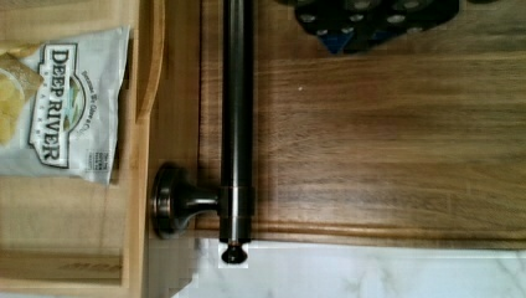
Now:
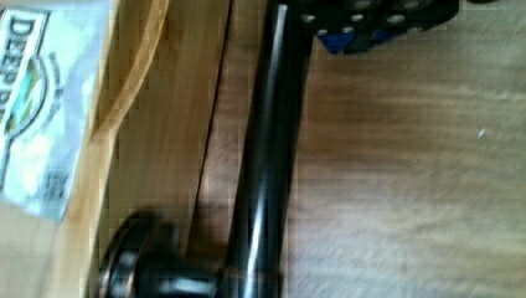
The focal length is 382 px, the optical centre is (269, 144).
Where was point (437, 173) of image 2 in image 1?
[277, 117]
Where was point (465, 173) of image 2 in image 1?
[294, 115]
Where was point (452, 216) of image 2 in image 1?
[288, 143]
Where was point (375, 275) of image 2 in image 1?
hidden
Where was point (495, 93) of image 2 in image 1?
[308, 61]
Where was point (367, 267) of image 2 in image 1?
hidden
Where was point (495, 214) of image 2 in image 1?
[313, 137]
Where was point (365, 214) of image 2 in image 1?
hidden
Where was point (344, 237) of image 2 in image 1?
hidden
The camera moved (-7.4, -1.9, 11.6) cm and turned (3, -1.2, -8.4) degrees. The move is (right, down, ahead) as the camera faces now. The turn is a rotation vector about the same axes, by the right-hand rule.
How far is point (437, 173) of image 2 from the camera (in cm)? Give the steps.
Same point in image 1: (277, 117)
Lens distortion: small
With the camera's turn undone = (277, 117) rotated by (-3, 1.2, 8.4) degrees = (287, 139)
Parallax in x = 287 - 437 = -150 px
Pixels from centre = 287 - 269 = 18 px
Depth = (focal length * move right - pixels from centre * move ahead) / parallax = (382 * (-7.4) - 18 * 11.6) / (-150) = (-2826.8 - 208.8) / (-150) = -3035.6 / (-150) = 20.2 cm
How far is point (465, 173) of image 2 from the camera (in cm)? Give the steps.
Same point in image 1: (294, 115)
Lens distortion: small
With the camera's turn undone = (294, 115) rotated by (-3, 1.2, 8.4) degrees = (304, 139)
Parallax in x = 304 - 465 = -161 px
Pixels from centre = 304 - 269 = 35 px
Depth = (focal length * move right - pixels from centre * move ahead) / parallax = (382 * (-7.4) - 35 * 11.6) / (-161) = (-2826.8 - 406) / (-161) = -3232.8 / (-161) = 20.1 cm
